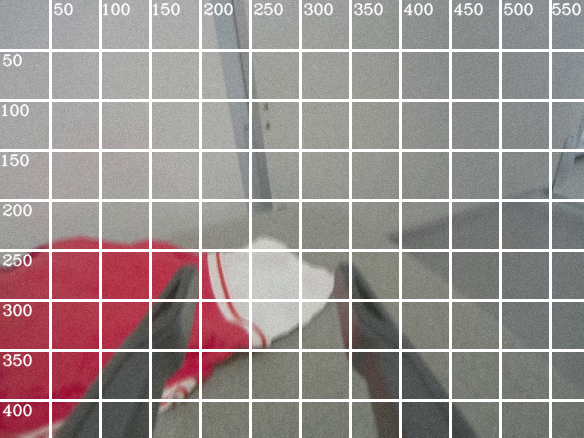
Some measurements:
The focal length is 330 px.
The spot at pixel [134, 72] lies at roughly 0.50 metres from the camera.
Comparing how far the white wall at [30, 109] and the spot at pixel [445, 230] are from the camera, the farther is the spot at pixel [445, 230].
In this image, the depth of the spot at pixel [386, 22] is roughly 0.68 metres.
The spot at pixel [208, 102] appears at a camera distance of 0.56 metres.
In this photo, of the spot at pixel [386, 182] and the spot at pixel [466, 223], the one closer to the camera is the spot at pixel [386, 182].
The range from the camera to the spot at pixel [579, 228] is 1.06 metres.
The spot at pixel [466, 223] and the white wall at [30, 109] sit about 1.19 metres from each other.
